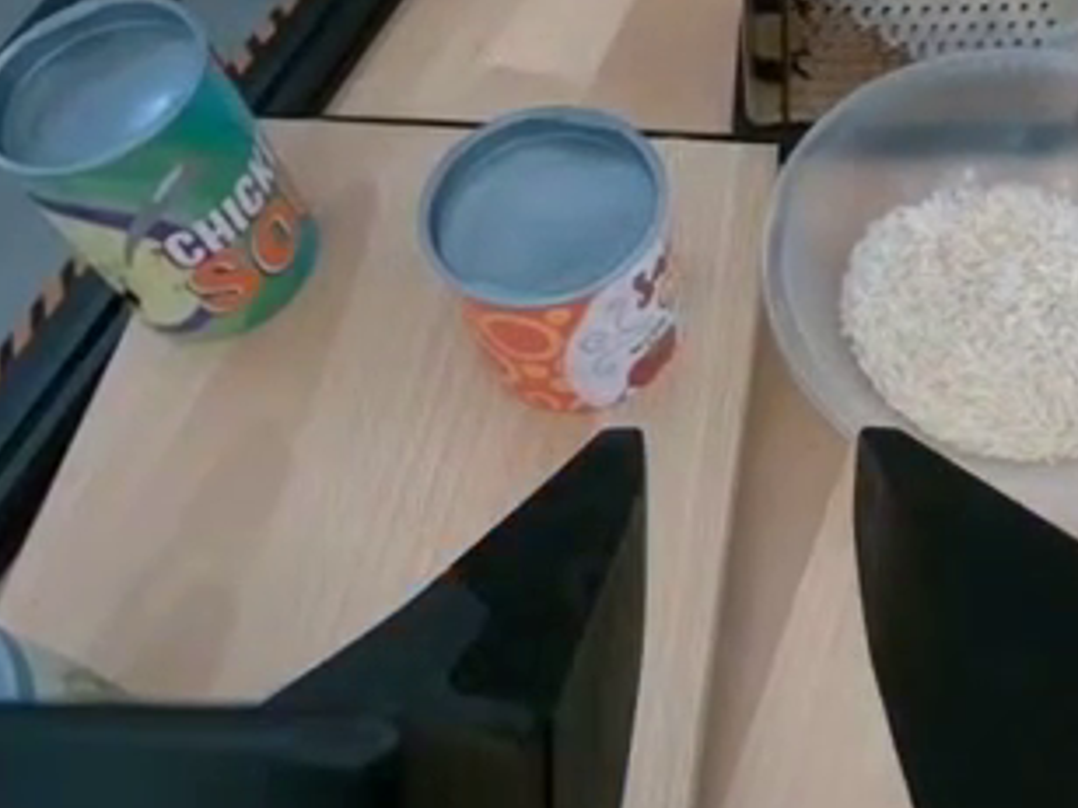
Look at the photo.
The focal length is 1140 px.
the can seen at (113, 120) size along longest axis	10cm.
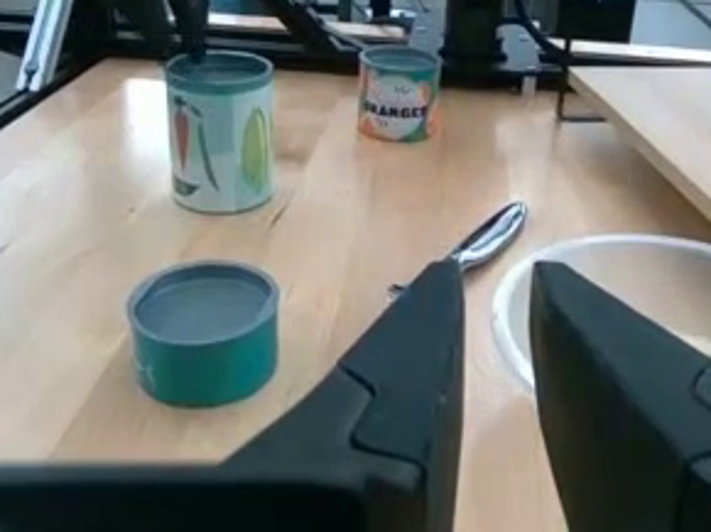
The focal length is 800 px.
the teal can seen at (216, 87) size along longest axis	10cm.
